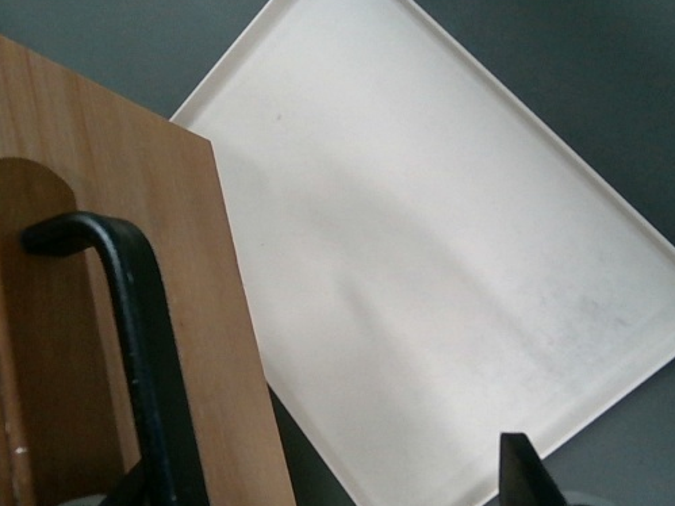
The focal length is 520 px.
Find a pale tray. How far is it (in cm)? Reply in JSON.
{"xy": [455, 290], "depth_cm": 35.9}
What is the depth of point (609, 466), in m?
0.32
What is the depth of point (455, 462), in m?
0.35
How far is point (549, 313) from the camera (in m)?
0.34
